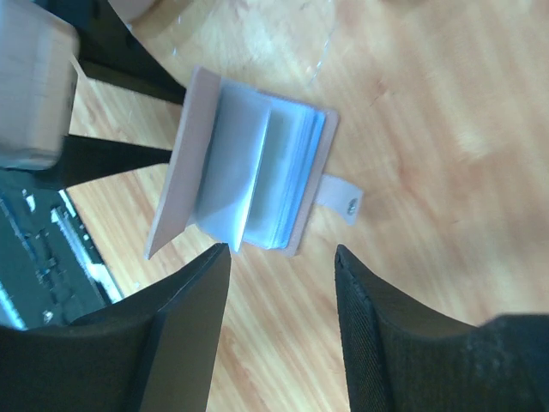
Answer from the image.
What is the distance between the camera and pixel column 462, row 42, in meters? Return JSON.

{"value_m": 0.210}

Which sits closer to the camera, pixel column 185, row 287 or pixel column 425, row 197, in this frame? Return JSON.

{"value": "pixel column 185, row 287"}

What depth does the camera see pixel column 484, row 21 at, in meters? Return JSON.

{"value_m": 0.205}

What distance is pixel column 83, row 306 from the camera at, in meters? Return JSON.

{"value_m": 0.340}

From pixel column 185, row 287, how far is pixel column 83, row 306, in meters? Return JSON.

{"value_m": 0.292}

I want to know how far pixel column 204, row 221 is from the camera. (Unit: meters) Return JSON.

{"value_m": 0.243}

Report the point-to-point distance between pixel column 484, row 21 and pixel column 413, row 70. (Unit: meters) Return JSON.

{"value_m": 0.046}

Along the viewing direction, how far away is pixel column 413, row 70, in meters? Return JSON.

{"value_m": 0.221}

